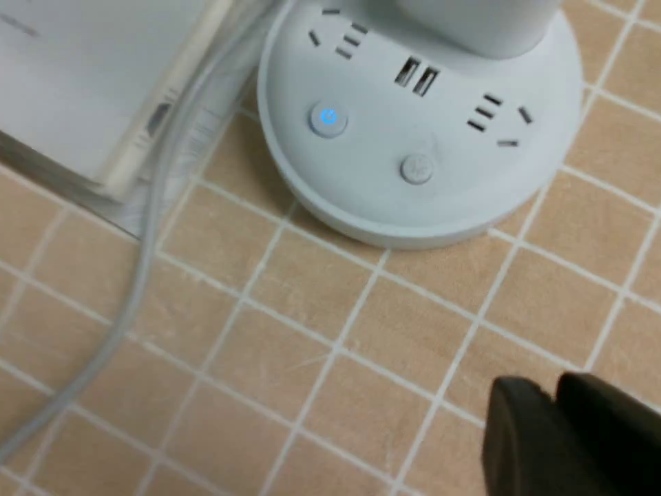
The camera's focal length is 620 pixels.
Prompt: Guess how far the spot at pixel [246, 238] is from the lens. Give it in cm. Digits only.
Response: 28.7

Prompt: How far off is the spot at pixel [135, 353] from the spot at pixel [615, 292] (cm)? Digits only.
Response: 21.4

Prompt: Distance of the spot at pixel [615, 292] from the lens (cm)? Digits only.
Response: 27.5

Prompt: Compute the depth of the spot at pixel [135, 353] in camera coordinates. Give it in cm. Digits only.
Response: 27.9

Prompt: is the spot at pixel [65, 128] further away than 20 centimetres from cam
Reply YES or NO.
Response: YES.

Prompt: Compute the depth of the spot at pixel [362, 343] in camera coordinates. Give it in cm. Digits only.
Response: 27.5

